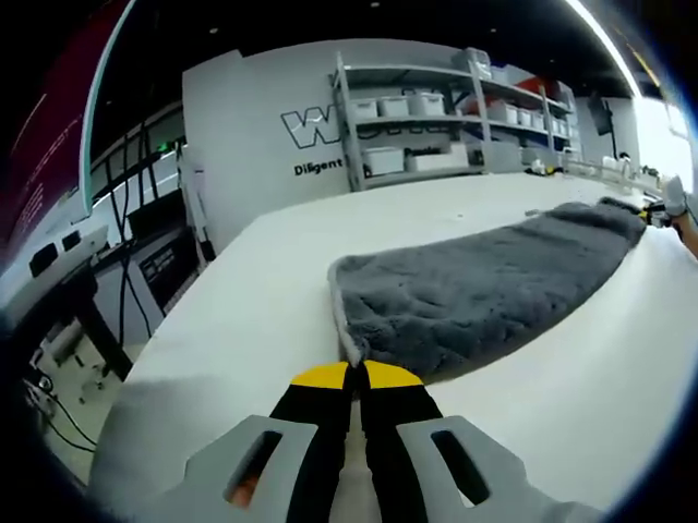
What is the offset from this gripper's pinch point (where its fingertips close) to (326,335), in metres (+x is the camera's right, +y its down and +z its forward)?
(-0.018, 0.007, 0.047)

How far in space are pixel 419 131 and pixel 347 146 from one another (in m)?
0.941

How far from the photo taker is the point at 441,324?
0.134m

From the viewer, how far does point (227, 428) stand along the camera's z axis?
0.095 meters

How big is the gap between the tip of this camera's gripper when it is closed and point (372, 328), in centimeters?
2.2

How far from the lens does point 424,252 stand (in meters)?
0.231

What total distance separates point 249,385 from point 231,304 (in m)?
0.136

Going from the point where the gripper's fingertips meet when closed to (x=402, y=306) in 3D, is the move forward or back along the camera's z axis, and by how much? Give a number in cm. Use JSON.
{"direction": "forward", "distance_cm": 3.4}

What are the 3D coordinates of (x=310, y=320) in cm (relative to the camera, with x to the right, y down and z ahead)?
(-3.7, 5.2, 19.2)

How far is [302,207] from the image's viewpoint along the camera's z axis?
0.835 meters

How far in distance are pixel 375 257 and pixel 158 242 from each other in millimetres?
2138

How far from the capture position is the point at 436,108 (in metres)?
1.819

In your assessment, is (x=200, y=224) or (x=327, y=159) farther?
(x=327, y=159)

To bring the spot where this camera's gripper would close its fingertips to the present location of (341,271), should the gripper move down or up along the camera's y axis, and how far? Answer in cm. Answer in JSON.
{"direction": "up", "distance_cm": 4.0}

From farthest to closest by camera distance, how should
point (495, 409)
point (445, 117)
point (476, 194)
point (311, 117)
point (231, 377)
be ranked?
point (311, 117) → point (445, 117) → point (476, 194) → point (231, 377) → point (495, 409)

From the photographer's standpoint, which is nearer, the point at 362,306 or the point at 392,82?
the point at 362,306

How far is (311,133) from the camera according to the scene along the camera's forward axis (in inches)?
87.90

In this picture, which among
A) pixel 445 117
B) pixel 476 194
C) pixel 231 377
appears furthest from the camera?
pixel 445 117

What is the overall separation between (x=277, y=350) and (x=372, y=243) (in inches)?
8.65

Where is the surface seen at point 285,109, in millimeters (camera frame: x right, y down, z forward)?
(-744, -1642, 2052)

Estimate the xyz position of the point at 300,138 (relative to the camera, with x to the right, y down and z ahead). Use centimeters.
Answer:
(-57.8, -132.1, 222.7)

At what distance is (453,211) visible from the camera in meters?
0.432

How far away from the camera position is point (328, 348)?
0.515 feet

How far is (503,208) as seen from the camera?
1.332 feet

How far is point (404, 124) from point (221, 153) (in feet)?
6.835

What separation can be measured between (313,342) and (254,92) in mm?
2753
